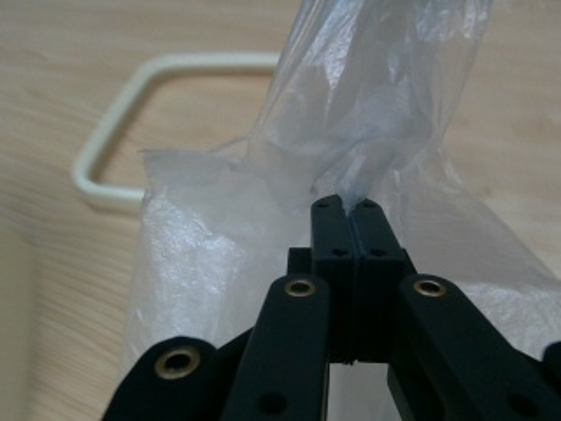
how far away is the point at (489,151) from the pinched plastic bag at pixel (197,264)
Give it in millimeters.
202 mm
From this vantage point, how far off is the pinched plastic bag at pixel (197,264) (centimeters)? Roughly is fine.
19 cm
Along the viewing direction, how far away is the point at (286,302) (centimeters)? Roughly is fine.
7 cm
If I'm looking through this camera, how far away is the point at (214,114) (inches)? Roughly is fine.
13 in
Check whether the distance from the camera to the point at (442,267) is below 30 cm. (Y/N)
Y
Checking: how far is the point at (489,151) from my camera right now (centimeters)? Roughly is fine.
25 cm
